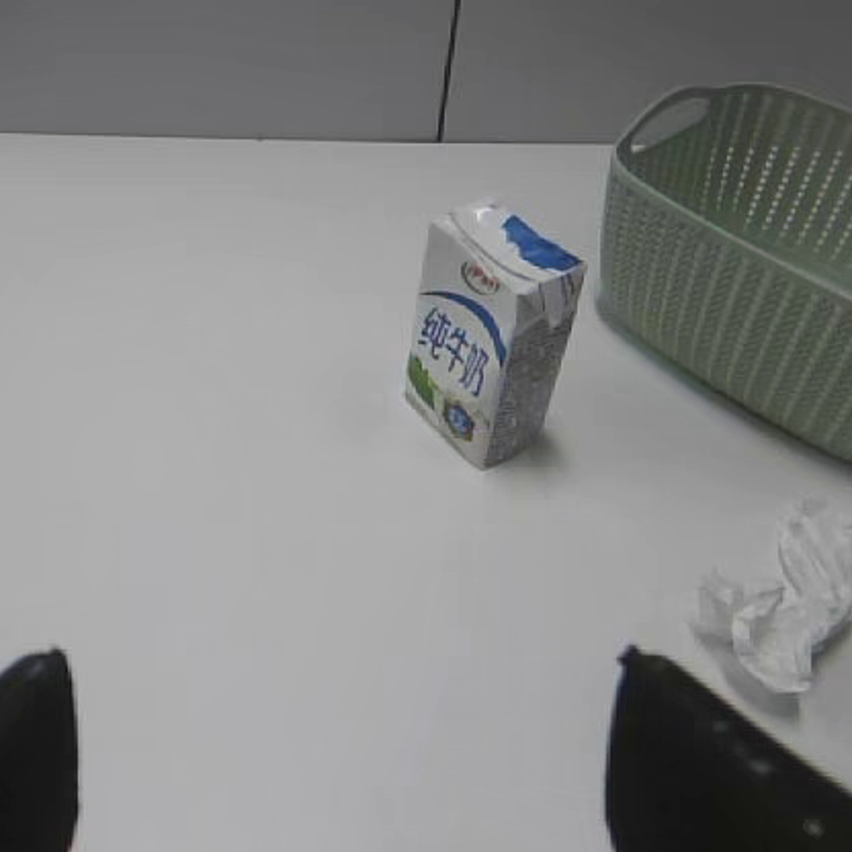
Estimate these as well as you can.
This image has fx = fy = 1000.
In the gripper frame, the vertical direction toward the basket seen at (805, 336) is down.
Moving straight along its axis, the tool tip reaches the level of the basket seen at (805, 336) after 0.35m.
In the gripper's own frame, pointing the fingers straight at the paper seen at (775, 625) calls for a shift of 0.18m right and 0.14m down.
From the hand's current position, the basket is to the right.
